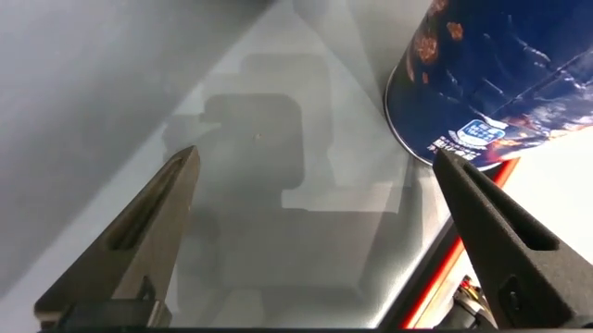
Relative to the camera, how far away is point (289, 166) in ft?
0.482

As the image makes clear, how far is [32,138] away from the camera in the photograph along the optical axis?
0.156 metres

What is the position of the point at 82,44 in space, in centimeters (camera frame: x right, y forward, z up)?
(-12.3, 17.0, 7.3)

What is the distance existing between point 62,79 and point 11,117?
0.033 metres

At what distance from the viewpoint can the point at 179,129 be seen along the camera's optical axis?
0.502 ft

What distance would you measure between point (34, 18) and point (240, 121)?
0.467ft

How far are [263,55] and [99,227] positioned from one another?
4.68 inches

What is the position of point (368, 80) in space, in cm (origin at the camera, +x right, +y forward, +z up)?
(3.8, 15.7, 4.8)

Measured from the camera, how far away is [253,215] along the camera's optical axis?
14.2 centimetres

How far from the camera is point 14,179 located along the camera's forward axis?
15.0 centimetres

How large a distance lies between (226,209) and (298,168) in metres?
0.039

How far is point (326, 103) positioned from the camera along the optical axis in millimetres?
154

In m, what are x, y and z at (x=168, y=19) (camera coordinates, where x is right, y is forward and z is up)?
(-0.074, 0.172, 0.087)

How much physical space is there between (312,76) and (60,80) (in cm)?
14.0

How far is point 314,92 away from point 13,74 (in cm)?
17.0

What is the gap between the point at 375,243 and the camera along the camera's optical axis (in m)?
0.140

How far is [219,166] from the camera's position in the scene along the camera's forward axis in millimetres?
147

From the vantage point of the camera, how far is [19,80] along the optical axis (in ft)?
0.547
